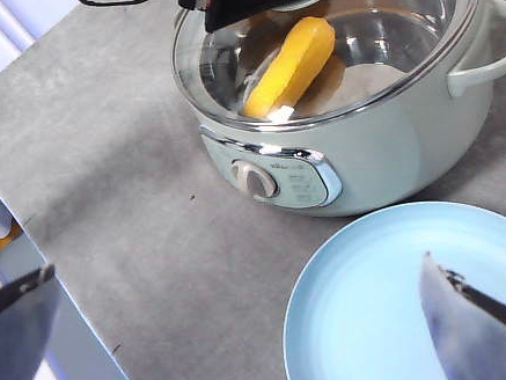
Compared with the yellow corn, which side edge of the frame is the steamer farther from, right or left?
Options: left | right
left

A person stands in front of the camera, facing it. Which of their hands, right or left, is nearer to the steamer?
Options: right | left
left

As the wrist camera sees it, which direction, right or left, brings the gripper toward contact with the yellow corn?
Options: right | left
right

